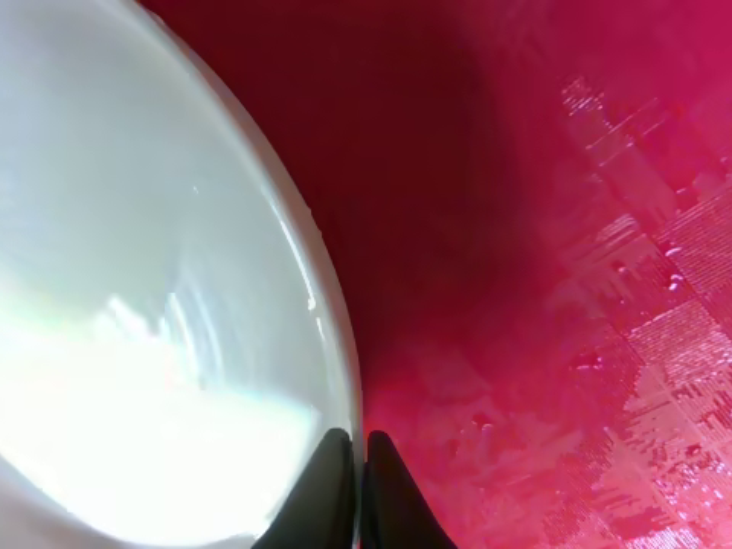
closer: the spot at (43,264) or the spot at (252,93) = The spot at (252,93)
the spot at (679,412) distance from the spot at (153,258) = 111 mm
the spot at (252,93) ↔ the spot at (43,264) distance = 80 mm
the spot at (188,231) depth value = 108 mm
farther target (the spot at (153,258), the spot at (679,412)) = The spot at (153,258)
